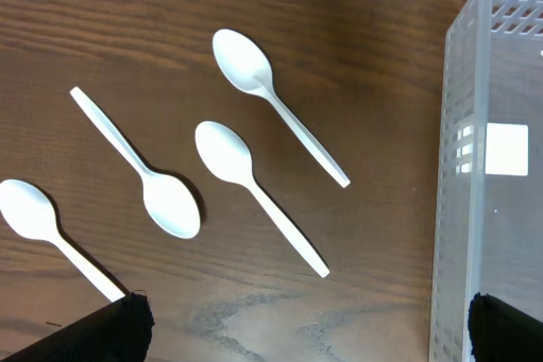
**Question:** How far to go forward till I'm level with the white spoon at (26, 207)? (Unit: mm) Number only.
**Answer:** 182

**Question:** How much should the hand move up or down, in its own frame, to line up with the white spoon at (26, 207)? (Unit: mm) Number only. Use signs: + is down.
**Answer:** 67

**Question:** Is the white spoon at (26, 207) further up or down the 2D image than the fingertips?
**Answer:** up

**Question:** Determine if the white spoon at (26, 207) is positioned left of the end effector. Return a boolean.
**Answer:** true

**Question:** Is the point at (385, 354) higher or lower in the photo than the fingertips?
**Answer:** lower

